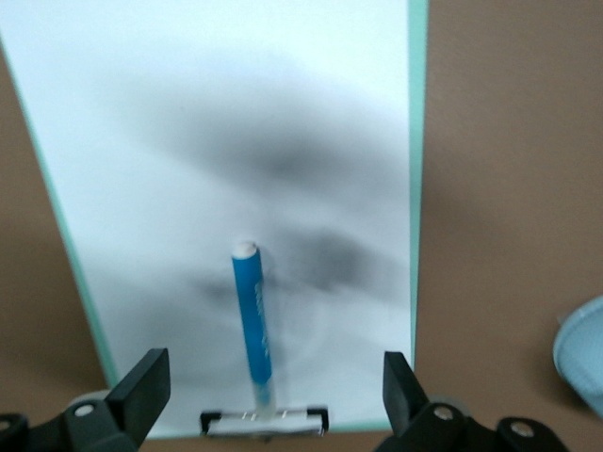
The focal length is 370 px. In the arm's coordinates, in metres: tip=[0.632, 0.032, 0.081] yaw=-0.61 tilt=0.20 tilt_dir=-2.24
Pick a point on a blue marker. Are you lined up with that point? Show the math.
Blue marker: pixel (252, 320)
Spot straight below the gripper: (287, 283)
Offset right in the image ≈ -0.021 m
Offset up in the image ≈ -0.020 m
Image right, in the arm's axes = (cos(yaw), sin(yaw)) = (cos(-0.61), sin(-0.61)) = (0.820, -0.573)
Image up, in the arm's axes = (-sin(yaw), cos(yaw)) = (0.573, 0.820)
Move = offset right × image right + offset up × image up = -0.021 × (0.820, -0.573) + (-0.020) × (0.573, 0.820) = (-0.029, -0.004) m
Target = tip + move = (0.632, 0.032) + (-0.029, -0.004) = (0.603, 0.028) m
Length of the move = √((-0.029)² + (-0.004)²) = 0.029 m
Lined up (within 0.02 m)? 0.029 ≥ 0.02, so no
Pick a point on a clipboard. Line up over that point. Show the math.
Clipboard: pixel (311, 113)
Spot straight below the gripper: (287, 283)
Offset right in the image ≈ 0.016 m
Offset up in the image ≈ 0.104 m
Image right, in the arm's axes = (cos(yaw), sin(yaw)) = (cos(-0.61), sin(-0.61)) = (0.820, -0.573)
Image up, in the arm's axes = (-sin(yaw), cos(yaw)) = (0.573, 0.820)
Move = offset right × image right + offset up × image up = 0.016 × (0.820, -0.573) + 0.104 × (0.573, 0.820) = (0.073, 0.076) m
Target = tip + move = (0.632, 0.032) + (0.073, 0.076) = (0.705, 0.108) m
Length of the move = √(0.073² + 0.076²) = 0.105 m
Lined up before moving (within 0.02 m)? 0.105 ≥ 0.02, so no
